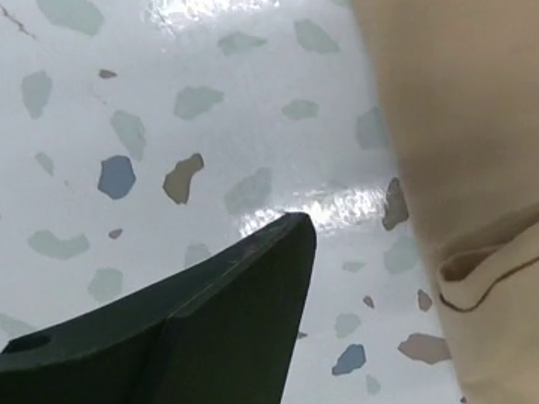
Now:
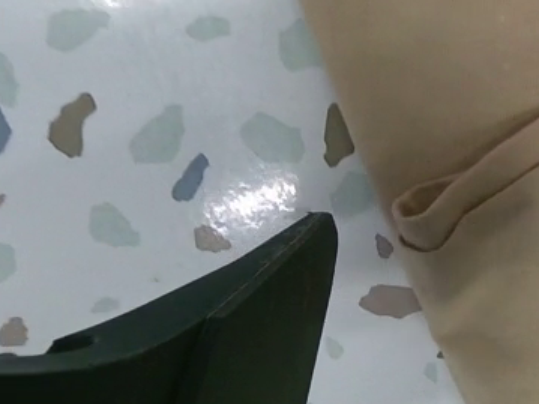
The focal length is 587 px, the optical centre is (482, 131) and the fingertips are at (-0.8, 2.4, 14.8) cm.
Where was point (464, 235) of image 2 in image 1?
[496, 299]
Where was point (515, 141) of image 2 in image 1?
out of view
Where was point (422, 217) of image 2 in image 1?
[462, 282]
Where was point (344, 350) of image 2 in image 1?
[381, 387]
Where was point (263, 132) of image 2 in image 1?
[334, 197]
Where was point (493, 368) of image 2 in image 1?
out of view
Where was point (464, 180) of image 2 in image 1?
[500, 253]
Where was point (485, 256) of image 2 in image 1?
[514, 319]
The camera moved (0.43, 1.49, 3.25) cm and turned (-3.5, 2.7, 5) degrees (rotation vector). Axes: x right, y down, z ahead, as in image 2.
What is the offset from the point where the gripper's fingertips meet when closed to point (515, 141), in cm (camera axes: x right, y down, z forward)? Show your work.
Same point in image 1: out of view, so can't triangulate
Estimated depth ≈ 16.6 cm
Right of the camera = (x − centre x) × depth / focal length = (515 − 482) × 16.6 / 587 = 0.9 cm
Down from the camera = (y − centre y) × depth / focal length = (141 − 131) × 16.6 / 587 = 0.3 cm
From the fingertips = (right, down, depth) − fingertips = (0.9, 0.3, 16.6) − (-0.8, 2.4, 14.8) = (1.7, -2.1, 1.8) cm
Between the fingers? no
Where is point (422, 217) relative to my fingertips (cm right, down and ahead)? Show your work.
Same point in image 1: (462, 282)
Lens distortion: small
Without the rotation = (462, 282) rotated by (3.5, -2.7, -5) degrees = (446, 247)
Parallax in y = 247 − 217 = 30 px
Pixels from centre = 247 − 131 = 116 px
Depth = (focal length × move down − pixels from centre × move ahead) / parallax = (587 × 1.49 − 116 × 3.25) / 30 = (874.63 − 377) / 30 = 497.63 / 30 = 16.6 cm
Right of the camera = (x − centre x) × depth / focal length = (422 − 482) × 16.6 / 587 = -1.7 cm
Down from the camera = (y − centre y) × depth / focal length = (217 − 131) × 16.6 / 587 = 2.4 cm
From the fingertips = (right, down, depth) − fingertips = (-1.7, 2.4, 16.6) − (-0.8, 2.4, 14.8) = (-0.9, 0.0, 1.8) cm
Between the fingers? maybe
